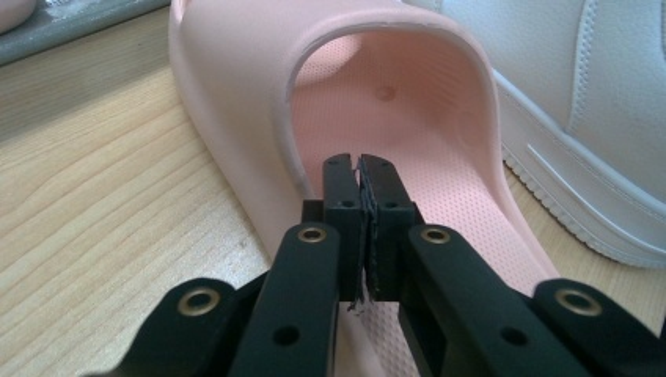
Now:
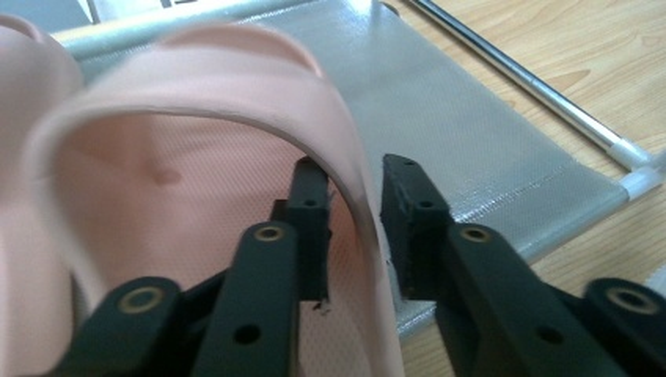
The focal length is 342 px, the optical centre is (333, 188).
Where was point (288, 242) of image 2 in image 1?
on the gripper
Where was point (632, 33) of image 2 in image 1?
out of view
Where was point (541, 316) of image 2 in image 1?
on the gripper
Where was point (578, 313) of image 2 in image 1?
on the gripper
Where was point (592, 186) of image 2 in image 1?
out of view
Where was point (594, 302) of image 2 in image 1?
on the gripper
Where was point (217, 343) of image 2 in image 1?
on the gripper
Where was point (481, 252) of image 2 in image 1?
on the gripper
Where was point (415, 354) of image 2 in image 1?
out of view
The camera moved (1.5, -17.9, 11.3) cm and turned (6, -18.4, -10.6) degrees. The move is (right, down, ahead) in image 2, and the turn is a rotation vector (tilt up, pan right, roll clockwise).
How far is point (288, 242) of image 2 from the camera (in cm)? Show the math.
Match in image 1: it moves with the camera, so can't triangulate
Depth by eye ≈ 7.2 cm
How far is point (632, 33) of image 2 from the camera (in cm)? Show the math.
Match in image 1: out of view, so can't triangulate
Depth by eye ≈ 26.0 cm
